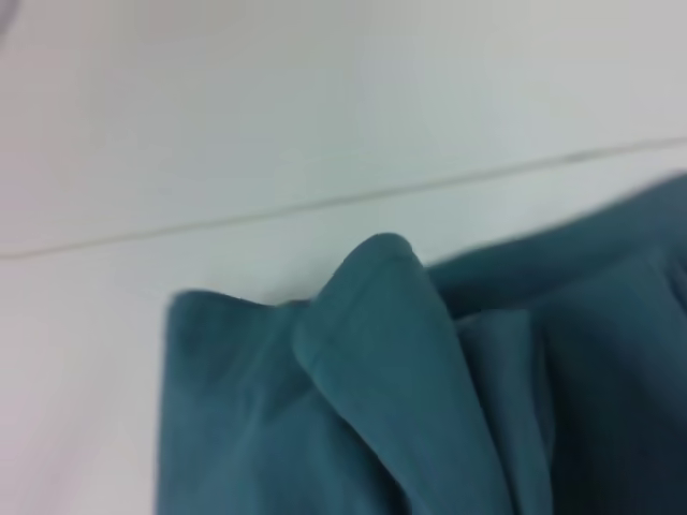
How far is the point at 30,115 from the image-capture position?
0.654 meters

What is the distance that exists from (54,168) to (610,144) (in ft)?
1.533

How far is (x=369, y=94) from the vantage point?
0.413 m

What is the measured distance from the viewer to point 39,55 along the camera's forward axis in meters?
0.715

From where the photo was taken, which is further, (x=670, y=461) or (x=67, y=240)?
(x=67, y=240)

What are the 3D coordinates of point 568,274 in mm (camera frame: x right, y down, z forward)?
(96, 6, 289)

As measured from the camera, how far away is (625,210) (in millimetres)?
288

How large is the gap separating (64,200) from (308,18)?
0.249 metres

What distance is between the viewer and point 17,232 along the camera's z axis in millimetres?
557

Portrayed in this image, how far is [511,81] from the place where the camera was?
14.12 inches

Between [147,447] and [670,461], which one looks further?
[147,447]

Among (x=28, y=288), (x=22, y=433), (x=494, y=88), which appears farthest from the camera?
(x=28, y=288)

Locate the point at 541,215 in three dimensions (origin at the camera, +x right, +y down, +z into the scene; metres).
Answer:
(0.091, -0.021, 0.310)

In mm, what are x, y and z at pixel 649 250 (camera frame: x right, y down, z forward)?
(125, -4, 273)

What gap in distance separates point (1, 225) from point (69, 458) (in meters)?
0.273

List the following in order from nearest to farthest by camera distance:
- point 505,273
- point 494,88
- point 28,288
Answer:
point 505,273 < point 494,88 < point 28,288

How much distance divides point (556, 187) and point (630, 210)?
3.8 centimetres

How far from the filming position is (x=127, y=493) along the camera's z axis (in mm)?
357

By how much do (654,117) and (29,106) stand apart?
59.6 cm

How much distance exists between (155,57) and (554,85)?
1.240 ft

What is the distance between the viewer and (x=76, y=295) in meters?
0.470

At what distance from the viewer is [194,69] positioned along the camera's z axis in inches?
21.14
